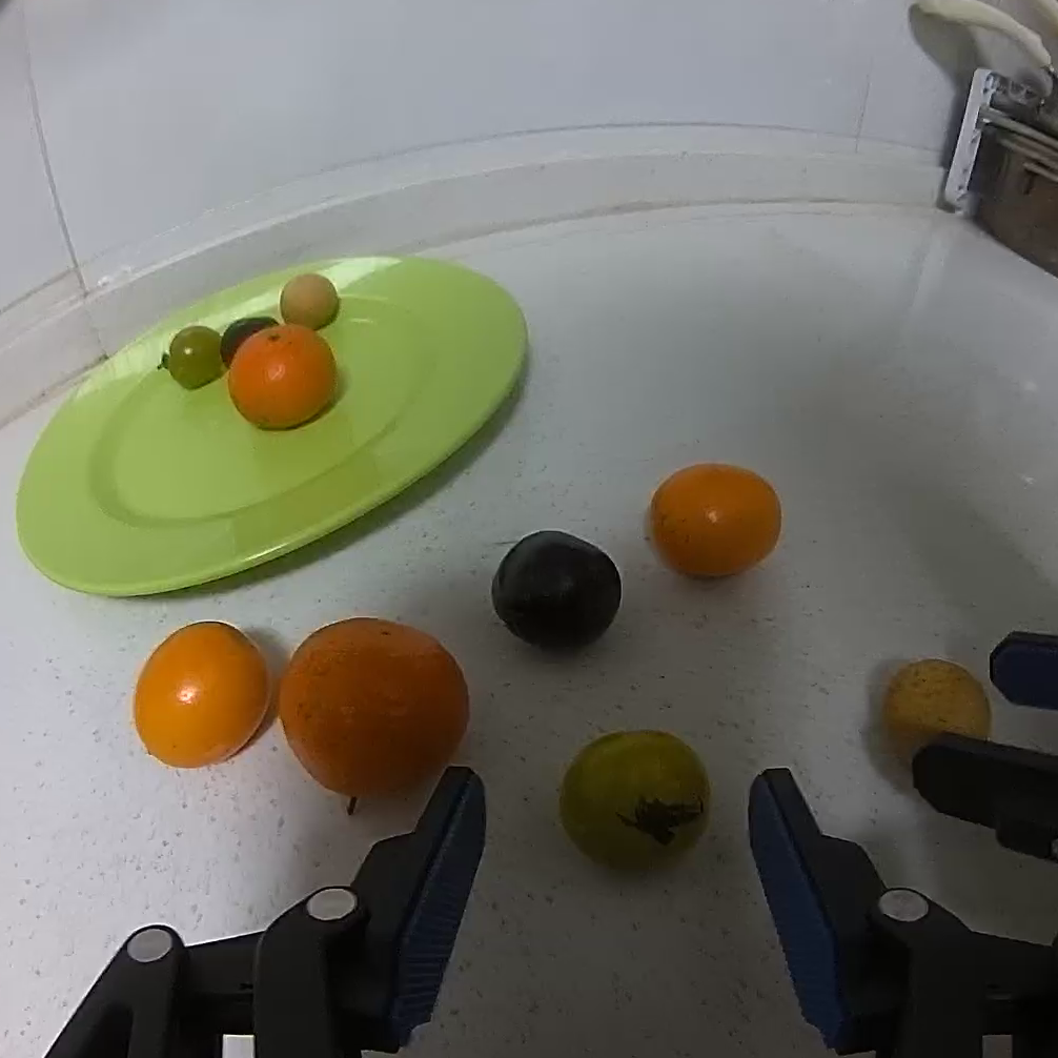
Find the true width of the dark plum-like fruit at (556, 590).
=> 29 millimeters
depth of the dark plum-like fruit at (556, 590)
=> 144 millimeters
I'm wondering how far the dark plum-like fruit at (556, 590) is from the green plate at (147, 481).
=> 173 millimeters
Compute the depth of the green plate in camera coordinates.
=> 190 millimeters
